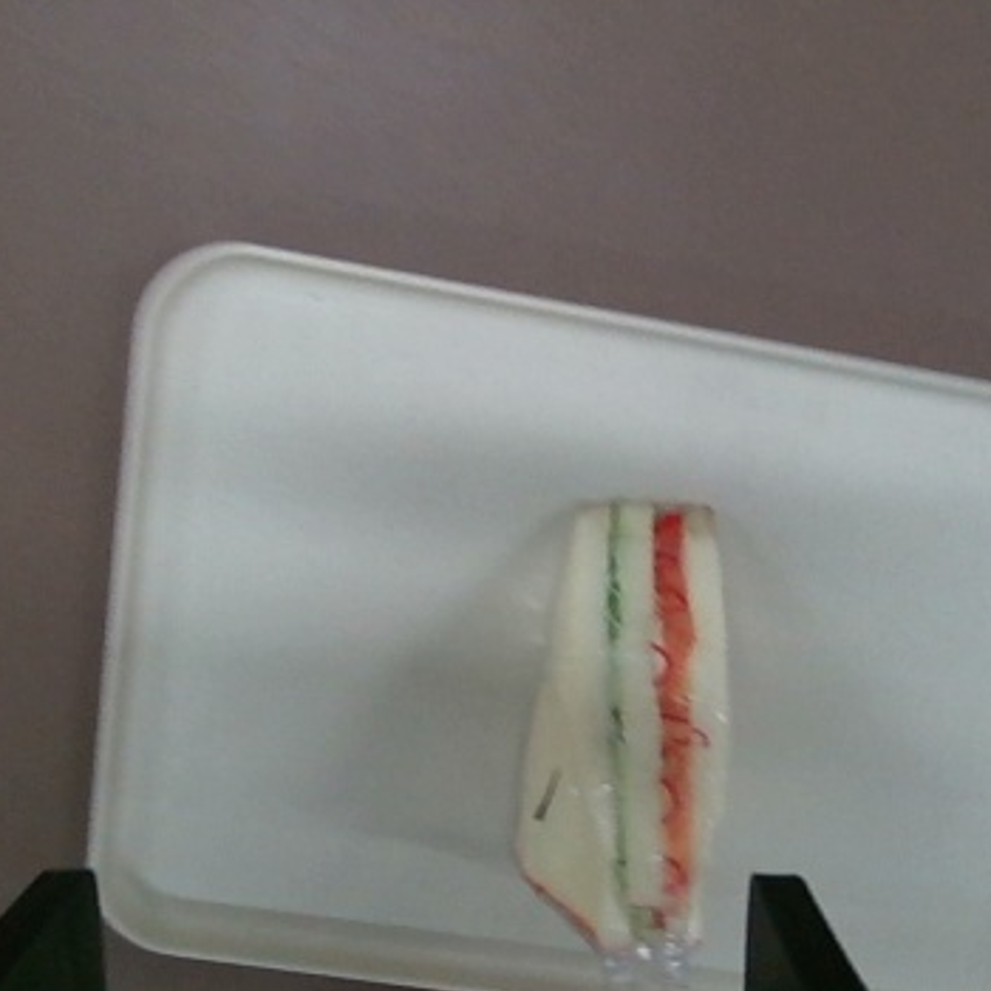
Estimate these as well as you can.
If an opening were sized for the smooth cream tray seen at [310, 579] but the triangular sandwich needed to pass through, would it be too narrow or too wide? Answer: Too wide
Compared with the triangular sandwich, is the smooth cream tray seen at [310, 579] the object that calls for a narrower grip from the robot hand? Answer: No
